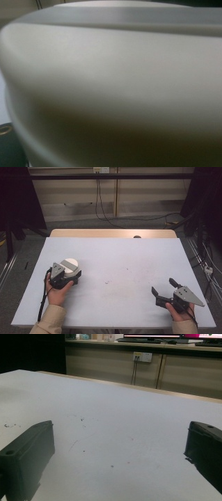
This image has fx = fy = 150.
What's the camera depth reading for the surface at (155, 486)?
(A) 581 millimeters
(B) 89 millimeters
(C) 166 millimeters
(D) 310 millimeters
C
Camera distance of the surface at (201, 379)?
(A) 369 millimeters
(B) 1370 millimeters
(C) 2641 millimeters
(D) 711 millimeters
B
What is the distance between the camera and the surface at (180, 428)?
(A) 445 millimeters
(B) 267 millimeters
B
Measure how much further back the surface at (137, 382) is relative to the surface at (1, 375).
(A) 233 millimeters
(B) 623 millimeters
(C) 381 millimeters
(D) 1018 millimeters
D
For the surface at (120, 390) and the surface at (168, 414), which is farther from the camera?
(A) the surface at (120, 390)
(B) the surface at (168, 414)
A
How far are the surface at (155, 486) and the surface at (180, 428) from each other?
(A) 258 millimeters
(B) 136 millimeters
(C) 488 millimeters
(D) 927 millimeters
B
